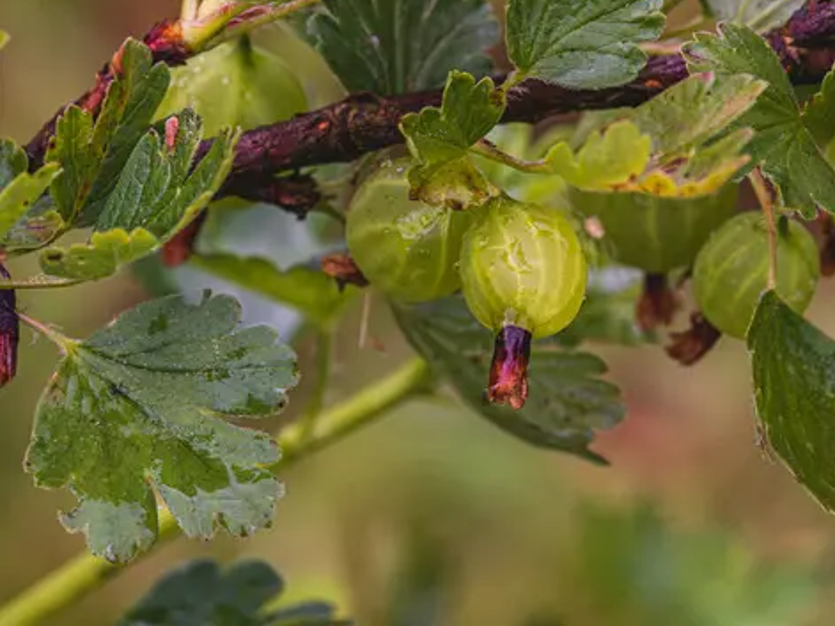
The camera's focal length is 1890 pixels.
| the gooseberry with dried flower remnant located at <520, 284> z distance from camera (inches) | 7.2 |
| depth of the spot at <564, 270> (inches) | 7.3 |
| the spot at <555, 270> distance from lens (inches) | 7.3 |
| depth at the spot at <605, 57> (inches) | 7.4 |
